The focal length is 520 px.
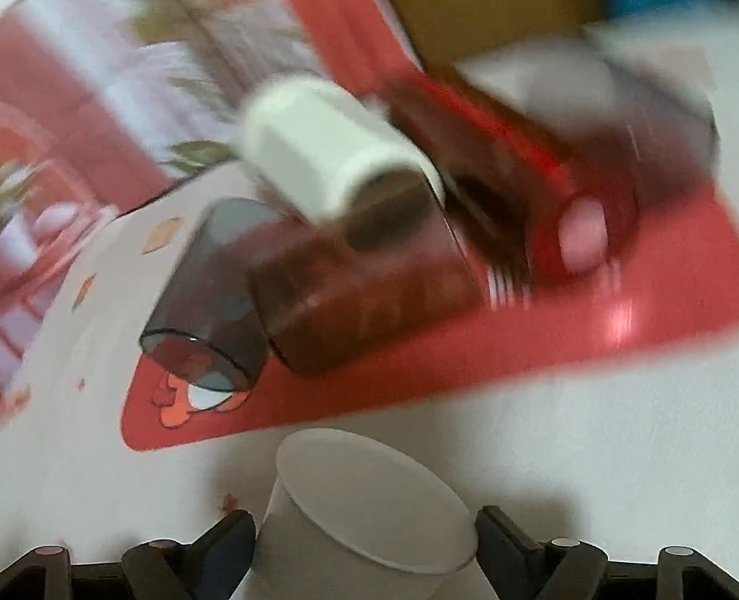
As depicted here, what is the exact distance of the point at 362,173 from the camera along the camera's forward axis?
24.9cm

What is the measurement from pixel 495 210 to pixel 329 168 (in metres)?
0.083

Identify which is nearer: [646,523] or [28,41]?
[646,523]

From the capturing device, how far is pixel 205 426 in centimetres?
27.4

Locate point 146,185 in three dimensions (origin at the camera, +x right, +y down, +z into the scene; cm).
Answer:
(-33.3, -18.4, 73.3)

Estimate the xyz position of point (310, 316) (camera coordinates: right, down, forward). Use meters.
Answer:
(-0.025, 0.007, 0.218)

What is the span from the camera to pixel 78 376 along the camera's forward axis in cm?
38.5

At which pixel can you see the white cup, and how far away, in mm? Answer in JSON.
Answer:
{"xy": [350, 553], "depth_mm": 99}

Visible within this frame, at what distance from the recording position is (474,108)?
26.1cm

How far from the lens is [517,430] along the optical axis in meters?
0.194

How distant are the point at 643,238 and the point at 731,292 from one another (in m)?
0.052

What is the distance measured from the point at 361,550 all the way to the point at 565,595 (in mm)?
45

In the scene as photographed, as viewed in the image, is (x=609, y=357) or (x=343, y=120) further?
(x=343, y=120)

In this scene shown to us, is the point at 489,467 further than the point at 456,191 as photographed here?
No

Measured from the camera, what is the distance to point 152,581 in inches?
2.83

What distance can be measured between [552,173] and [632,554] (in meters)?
0.145

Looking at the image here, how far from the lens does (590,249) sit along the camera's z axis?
0.212m

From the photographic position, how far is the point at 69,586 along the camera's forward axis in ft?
0.214
